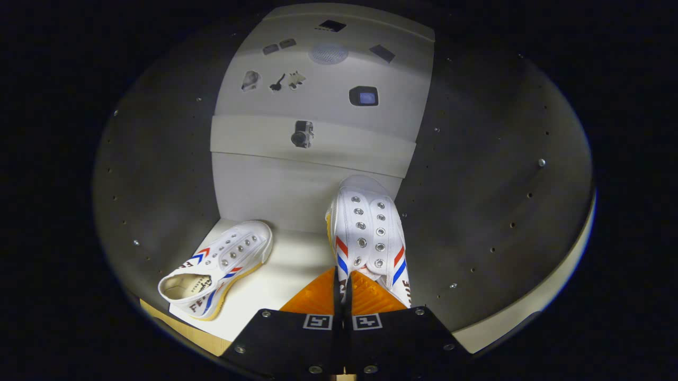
> Range to the white shelf floor seen at (286, 280) (millimeters)? Roughly is fine.
215
> Tell which is farther away: the pale back panel seen at (318, 79) or pixel (329, 296).
pale back panel seen at (318, 79)
> Report the depth value at pixel (451, 253). Answer in millimeters. Roughly is fine.
150
> Depth reading at pixel (354, 135) (millimeters)? Roughly is fine.
242
> What is the distance between the camera and pixel (430, 107) (millimeters)? Roughly is fine.
211
> closer to camera: pixel (283, 174) or pixel (472, 155)?
pixel (472, 155)
